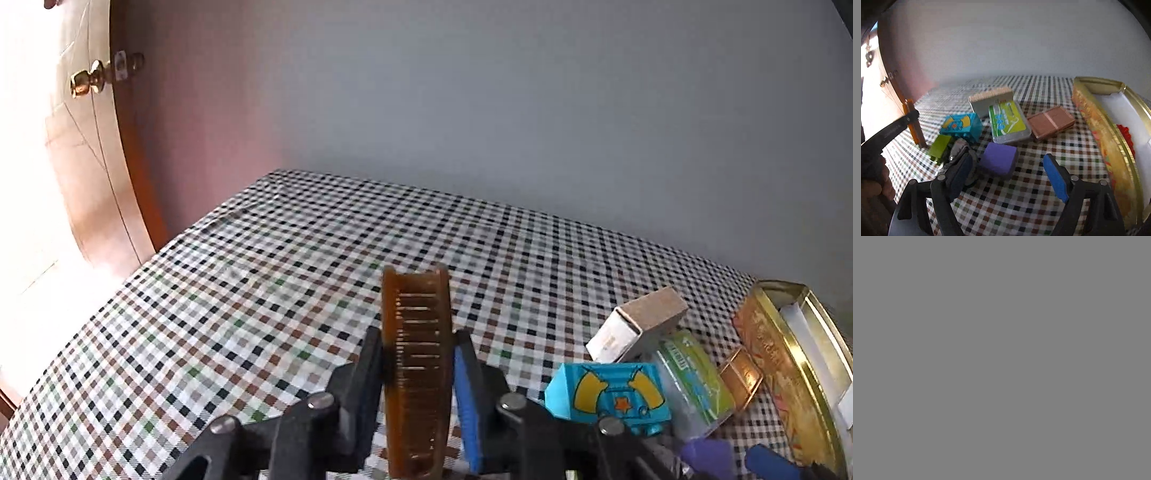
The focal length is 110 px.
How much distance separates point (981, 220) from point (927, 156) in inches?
7.10

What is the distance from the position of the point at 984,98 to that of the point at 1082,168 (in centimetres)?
22.7

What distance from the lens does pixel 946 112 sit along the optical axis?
32.1 centimetres

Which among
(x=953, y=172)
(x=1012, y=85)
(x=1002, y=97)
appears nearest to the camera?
(x=953, y=172)

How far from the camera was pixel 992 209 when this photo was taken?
124 millimetres

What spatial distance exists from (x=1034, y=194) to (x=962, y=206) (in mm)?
108

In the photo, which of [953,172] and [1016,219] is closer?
[953,172]

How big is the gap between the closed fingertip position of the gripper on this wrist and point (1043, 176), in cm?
6.3

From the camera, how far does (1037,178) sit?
0.475 feet

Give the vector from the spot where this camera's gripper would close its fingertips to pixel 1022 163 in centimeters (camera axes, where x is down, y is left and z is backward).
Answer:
(1.9, -2.3, -3.8)

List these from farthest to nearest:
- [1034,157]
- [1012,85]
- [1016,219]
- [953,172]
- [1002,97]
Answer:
[1012,85] → [1002,97] → [1034,157] → [1016,219] → [953,172]

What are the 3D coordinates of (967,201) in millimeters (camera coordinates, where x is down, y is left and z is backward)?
(111, 60, -136)

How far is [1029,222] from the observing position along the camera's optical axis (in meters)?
0.103

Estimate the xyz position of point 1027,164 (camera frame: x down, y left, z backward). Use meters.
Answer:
(0.056, -0.031, -0.165)

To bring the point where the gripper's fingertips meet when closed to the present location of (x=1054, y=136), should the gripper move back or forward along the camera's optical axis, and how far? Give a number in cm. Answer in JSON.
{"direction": "forward", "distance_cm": 6.1}

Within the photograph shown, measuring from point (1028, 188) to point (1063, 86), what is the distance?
1.025 feet

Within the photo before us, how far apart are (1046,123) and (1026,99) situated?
110 mm

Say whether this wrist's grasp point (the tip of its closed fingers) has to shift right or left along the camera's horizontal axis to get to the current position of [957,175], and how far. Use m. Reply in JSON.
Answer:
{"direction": "left", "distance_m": 0.039}

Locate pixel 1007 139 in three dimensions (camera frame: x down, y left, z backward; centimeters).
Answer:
(1.9, 0.0, -17.2)

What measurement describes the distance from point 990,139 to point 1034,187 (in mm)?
120

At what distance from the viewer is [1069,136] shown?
0.598 ft

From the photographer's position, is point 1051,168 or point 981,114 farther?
point 981,114

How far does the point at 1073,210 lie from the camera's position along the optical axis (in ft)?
0.134

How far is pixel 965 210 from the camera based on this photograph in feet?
0.411

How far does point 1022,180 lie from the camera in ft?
0.485

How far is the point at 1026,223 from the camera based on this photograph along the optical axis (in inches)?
4.06
